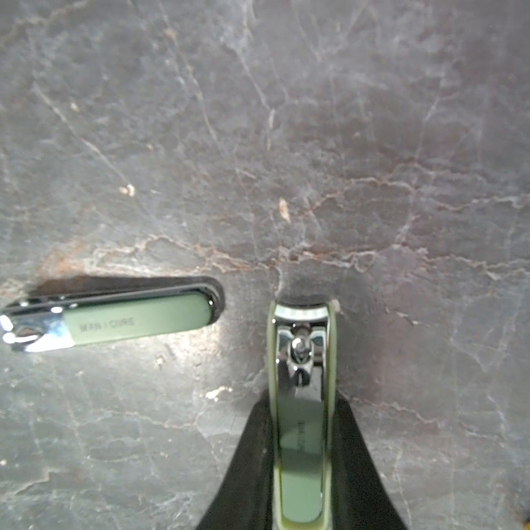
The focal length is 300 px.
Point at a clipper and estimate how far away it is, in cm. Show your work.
Location: (303, 328)
Edge pixels: (272, 416), (332, 416)
Size in pixels = 332 − 272 = 60 px
True size ≈ 1.8 cm
Distance from the camera = focal length × true size ÷ size in pixels = 300 × 1.8 ÷ 60 = 9.0 cm
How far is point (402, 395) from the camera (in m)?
0.098
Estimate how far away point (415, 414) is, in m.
0.100
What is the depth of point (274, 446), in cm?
8.9
